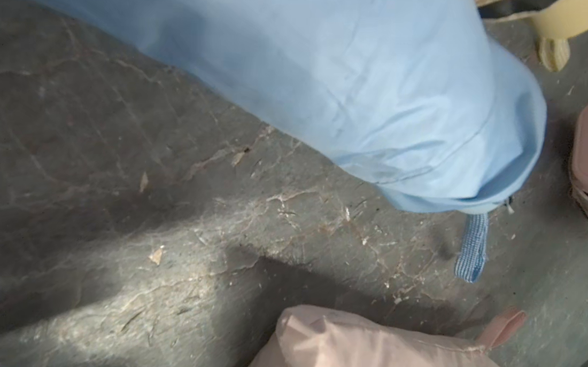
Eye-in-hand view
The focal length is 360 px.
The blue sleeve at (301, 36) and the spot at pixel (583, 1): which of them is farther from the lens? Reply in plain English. The more distant is the spot at pixel (583, 1).
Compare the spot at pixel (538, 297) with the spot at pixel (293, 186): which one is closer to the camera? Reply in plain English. The spot at pixel (293, 186), I think.
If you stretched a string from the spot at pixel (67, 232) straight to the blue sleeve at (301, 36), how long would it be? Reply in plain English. Roughly 0.083 m in a straight line.
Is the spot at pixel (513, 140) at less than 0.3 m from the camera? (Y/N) Y
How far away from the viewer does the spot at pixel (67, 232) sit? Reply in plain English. It's 0.099 m away.
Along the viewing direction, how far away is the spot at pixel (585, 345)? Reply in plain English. It's 0.400 m away.
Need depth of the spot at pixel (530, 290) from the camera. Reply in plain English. About 0.288 m from the camera.
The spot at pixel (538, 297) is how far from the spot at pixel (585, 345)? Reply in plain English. approx 0.172 m
